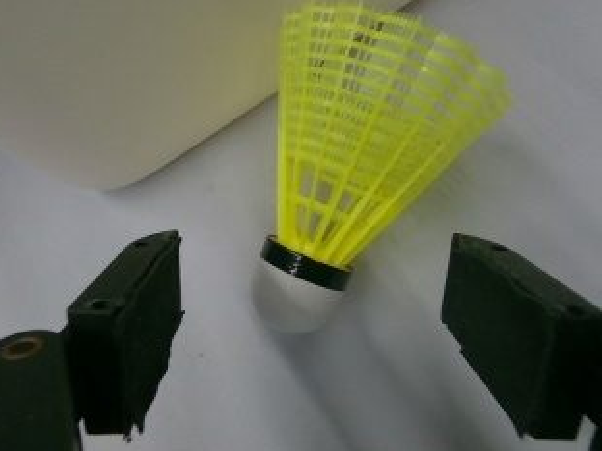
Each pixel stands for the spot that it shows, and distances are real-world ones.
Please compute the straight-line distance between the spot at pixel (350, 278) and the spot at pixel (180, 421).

The distance is about 70 mm.

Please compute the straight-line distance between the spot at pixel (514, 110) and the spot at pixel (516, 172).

The distance is about 23 mm.

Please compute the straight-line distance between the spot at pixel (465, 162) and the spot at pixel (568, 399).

The distance is about 87 mm.

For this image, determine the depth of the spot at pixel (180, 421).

That's 130 mm.

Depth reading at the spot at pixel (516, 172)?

Close to 137 mm.

